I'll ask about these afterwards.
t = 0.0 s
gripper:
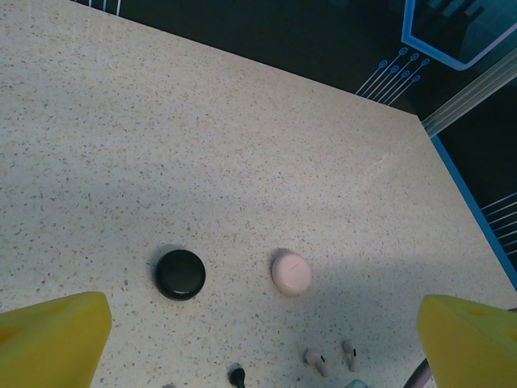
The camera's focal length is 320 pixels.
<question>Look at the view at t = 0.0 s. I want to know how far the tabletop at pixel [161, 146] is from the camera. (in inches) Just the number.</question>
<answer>15.2</answer>
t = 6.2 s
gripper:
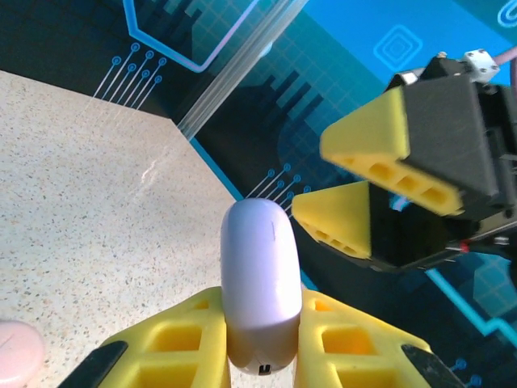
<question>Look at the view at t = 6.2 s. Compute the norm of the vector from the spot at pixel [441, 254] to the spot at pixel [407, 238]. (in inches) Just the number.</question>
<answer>1.4</answer>
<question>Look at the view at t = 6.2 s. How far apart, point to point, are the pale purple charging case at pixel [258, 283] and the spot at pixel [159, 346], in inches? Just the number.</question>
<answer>1.0</answer>
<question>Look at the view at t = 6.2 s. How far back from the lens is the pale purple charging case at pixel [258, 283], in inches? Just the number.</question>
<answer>2.8</answer>
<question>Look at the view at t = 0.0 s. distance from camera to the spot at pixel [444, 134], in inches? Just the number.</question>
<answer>32.6</answer>
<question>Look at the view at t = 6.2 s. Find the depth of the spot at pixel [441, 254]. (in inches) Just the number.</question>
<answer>6.9</answer>
